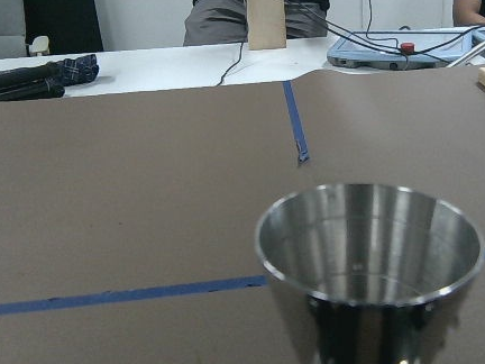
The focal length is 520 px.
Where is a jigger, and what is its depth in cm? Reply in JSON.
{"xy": [373, 266], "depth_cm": 19.2}
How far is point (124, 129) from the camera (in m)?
0.561
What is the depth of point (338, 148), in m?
0.493
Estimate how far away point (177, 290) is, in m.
0.318
